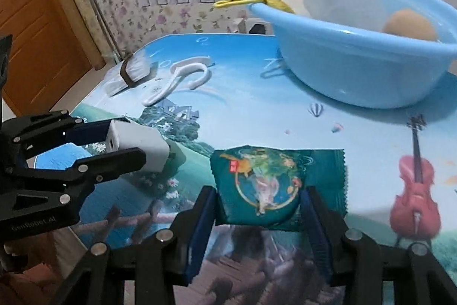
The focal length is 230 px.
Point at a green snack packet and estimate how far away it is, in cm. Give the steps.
Location: (260, 183)
Edges: (276, 229), (279, 149)
Apparent size = √((279 - 276)² + (229 - 149)²) = 80 px
Real size ≈ 4.2 cm
Depth = focal length · real size / apparent size = 230 · 4.2 / 80 = 12.1 cm
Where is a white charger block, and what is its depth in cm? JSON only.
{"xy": [123, 139], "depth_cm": 14.0}
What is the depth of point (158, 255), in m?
0.061
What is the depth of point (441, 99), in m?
0.211
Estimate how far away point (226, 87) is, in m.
0.264
